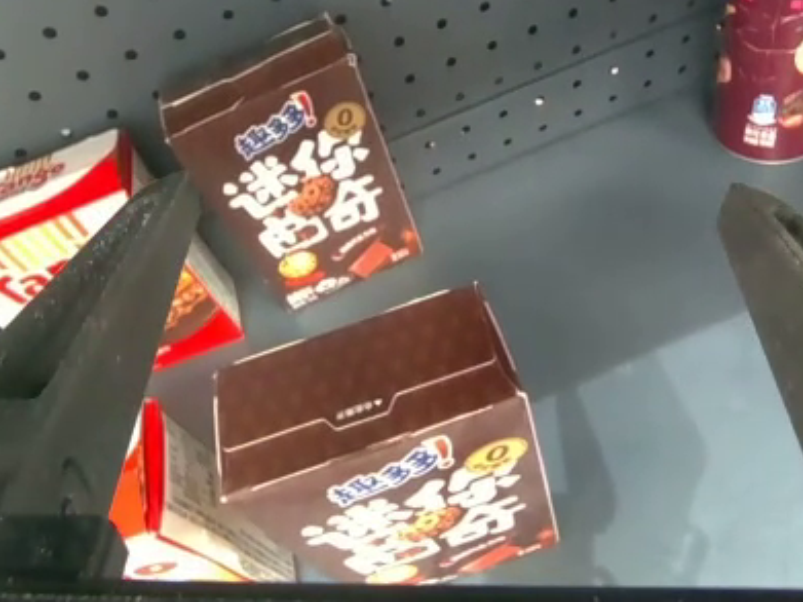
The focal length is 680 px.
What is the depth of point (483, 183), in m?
0.44
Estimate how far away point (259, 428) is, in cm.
19.4
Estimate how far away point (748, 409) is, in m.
0.32
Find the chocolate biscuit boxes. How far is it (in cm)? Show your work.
Location: (366, 448)
Endpoints: (233, 509), (529, 407)
Apparent span = √((529 − 233)² + (509 − 407)²) = 313 px
Actual span ≈ 8.8 cm
Depth = focal length × actual span ÷ apparent span = 680 × 8.8 ÷ 313 = 19.1 cm
